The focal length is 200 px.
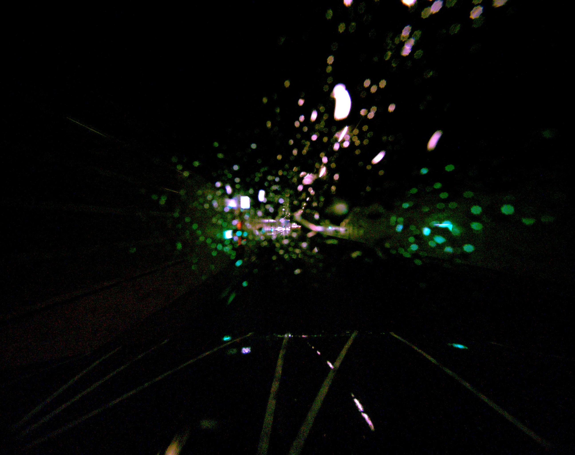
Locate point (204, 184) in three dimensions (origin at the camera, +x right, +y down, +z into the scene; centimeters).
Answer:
(-248, -133, 595)

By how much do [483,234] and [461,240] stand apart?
2.88 feet

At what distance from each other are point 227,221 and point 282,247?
364 inches

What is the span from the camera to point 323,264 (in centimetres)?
880

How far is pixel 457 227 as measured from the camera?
24.6 ft

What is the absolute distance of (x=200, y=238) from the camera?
18.7 feet

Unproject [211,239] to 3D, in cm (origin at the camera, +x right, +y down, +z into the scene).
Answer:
(-247, 32, 650)

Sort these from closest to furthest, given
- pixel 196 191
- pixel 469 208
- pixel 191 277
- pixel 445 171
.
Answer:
1. pixel 191 277
2. pixel 196 191
3. pixel 469 208
4. pixel 445 171

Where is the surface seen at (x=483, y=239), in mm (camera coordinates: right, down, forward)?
(6271, 308, 6499)

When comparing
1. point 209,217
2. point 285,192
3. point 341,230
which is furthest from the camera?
point 341,230

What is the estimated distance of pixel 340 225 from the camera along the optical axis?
26.1 m

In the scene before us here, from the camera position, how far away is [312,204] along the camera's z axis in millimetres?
31278

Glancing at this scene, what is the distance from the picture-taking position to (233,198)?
364 inches

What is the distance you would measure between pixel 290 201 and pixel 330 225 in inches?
388

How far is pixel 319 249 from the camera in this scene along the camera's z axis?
13928 millimetres

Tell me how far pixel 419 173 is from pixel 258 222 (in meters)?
11.5

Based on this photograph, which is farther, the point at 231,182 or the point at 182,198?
the point at 231,182

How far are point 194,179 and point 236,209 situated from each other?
14.3ft

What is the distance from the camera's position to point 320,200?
87.7ft

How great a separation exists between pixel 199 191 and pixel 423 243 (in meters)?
9.79

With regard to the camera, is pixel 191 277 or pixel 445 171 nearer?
pixel 191 277

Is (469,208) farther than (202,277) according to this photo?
Yes

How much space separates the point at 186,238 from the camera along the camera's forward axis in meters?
4.94
